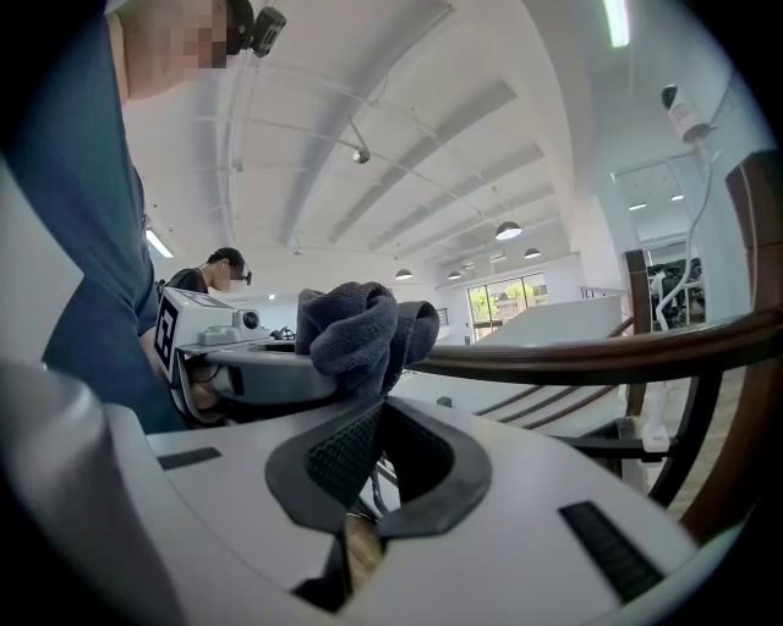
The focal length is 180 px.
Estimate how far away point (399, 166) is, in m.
2.488
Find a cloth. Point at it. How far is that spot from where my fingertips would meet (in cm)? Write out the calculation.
Where the fingertips would meet: at (378, 396), depth ≈ 10.7 cm
Cloth: at (360, 338), depth ≈ 9.8 cm
Ahead = object depth - fingertip depth = 9.8 - 10.7 = -0.9 cm
Right of the fingertips ≈ -0.9 cm
Down from the fingertips ≈ -3.7 cm
Distance = sqrt(ahead^2 + right^2 + down^2) = sqrt((-0.9)^2 + (-0.9)^2 + (-3.7)^2) = 3.9 cm
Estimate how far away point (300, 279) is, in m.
4.624
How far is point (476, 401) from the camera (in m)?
1.893
